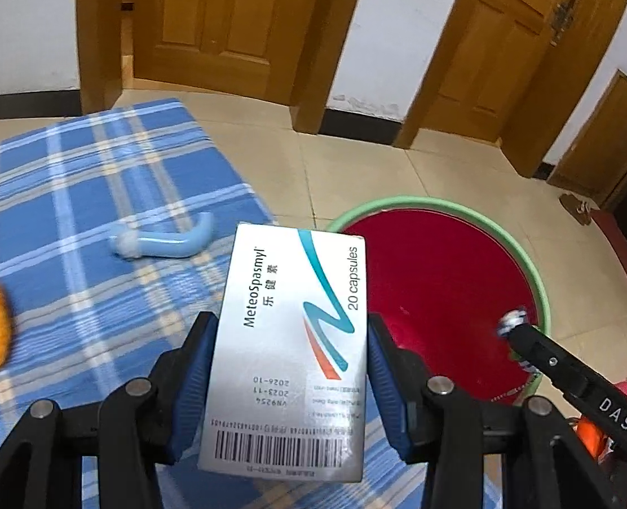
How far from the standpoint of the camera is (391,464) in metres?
0.166

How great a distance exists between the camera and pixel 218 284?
210 mm

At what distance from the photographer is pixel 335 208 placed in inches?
44.73

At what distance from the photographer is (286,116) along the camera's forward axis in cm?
141.5

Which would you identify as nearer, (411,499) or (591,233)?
(411,499)

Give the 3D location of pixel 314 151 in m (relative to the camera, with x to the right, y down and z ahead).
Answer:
(0.008, -0.396, 1.300)

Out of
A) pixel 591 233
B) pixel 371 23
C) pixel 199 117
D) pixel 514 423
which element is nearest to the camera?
pixel 514 423

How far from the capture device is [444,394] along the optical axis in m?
0.077

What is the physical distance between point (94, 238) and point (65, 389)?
0.351ft

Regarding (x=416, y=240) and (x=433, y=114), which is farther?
(x=433, y=114)

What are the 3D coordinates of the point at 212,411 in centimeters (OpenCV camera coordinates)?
(-2.9, 4.7, 9.3)

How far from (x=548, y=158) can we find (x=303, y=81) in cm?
150.2

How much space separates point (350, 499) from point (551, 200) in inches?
83.13

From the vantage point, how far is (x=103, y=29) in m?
0.892

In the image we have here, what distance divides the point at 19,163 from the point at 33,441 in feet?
0.957

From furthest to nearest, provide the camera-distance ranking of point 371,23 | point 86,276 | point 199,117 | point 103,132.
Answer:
1. point 199,117
2. point 371,23
3. point 103,132
4. point 86,276

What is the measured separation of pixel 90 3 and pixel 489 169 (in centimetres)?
195.3

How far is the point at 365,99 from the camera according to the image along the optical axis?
1.280 meters

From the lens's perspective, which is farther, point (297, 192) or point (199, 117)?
point (199, 117)

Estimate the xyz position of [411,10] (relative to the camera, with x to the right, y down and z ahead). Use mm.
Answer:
(366, -858, 979)

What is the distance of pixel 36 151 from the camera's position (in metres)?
0.233

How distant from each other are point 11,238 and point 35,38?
4.154 feet

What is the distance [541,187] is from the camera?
1.733m
